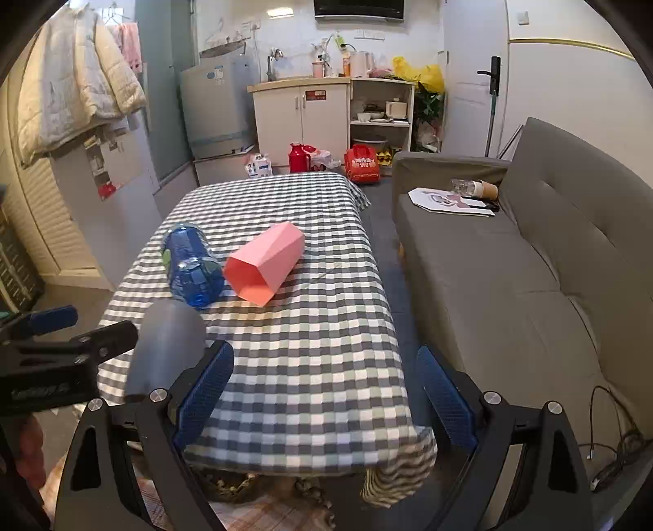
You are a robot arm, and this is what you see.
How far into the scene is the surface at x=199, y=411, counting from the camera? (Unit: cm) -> 7.1 cm
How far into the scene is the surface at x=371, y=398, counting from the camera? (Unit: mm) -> 194 mm
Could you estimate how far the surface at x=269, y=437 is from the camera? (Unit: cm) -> 17.1 cm
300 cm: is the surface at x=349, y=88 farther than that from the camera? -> no
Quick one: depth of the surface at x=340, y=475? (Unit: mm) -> 157 mm
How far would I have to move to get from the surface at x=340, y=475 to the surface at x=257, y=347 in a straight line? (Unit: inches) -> 5.7 in
